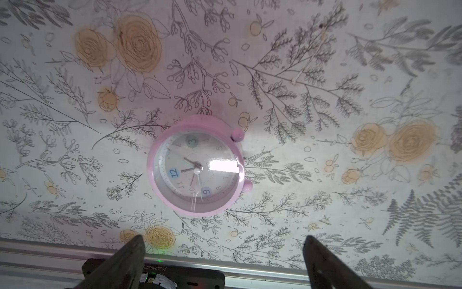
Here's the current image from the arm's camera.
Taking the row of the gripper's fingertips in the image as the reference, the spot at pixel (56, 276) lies below it.
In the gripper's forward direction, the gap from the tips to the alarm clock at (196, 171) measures 0.059 m.
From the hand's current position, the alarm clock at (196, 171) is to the left.
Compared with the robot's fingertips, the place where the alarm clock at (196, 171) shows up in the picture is higher.
